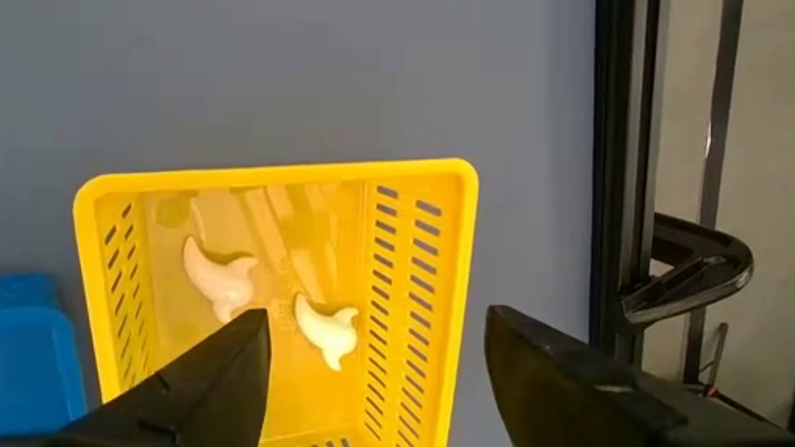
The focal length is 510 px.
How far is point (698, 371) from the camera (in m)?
1.759
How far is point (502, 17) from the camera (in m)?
0.202
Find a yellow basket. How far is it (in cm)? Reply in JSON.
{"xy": [352, 228], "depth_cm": 20.9}
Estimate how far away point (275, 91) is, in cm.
18.3
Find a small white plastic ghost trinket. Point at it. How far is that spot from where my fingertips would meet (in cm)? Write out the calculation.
Where the fingertips would meet: pixel (376, 336), depth ≈ 10.9 cm
Small white plastic ghost trinket: pixel (224, 283), depth ≈ 19.1 cm
Ahead = object depth − fingertip depth = 19.1 − 10.9 = 8.2 cm
Right of the fingertips ≈ -4.9 cm
Down from the fingertips ≈ -0.6 cm
Distance = √(ahead² + right² + down²) = √(8.2² + (-4.9)² + (-0.6)²) = 9.6 cm
